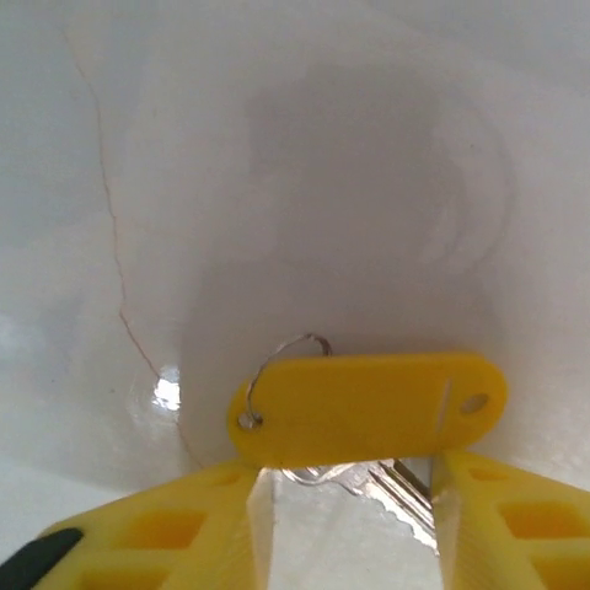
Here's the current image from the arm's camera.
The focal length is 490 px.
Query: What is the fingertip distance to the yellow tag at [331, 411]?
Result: 22 millimetres.
